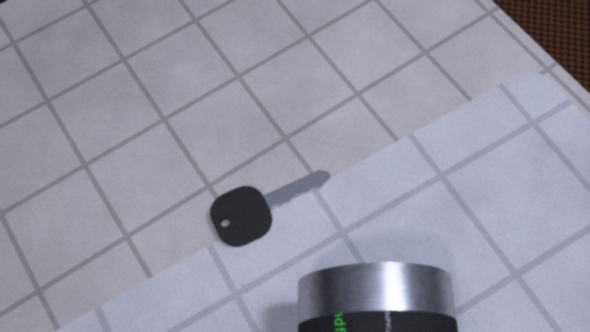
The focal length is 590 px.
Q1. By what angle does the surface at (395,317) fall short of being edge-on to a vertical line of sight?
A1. 84 deg

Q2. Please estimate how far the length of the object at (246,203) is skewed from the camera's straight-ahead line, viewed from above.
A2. 68 deg

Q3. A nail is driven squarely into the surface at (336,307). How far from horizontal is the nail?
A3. 57 deg

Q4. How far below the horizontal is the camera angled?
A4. 66 deg

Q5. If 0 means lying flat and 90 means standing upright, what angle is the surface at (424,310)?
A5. 29 deg

